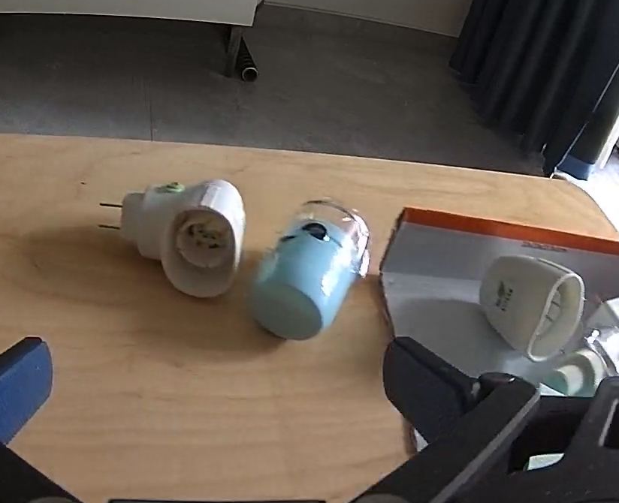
> In this picture, how far from the camera is the orange-rimmed box at 518,233?
About 341 mm.
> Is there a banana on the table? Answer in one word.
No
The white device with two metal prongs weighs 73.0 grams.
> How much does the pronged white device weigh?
The pronged white device weighs 73.0 grams.
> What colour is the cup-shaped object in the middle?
light blue
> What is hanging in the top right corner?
a dark curtain
> Can you tell how far the point at 20,214 is from the camera?
About 304 mm.
> For this photo, is the point at 208,117 or the wooden table at 42,275 closer to the camera?
The wooden table at 42,275.
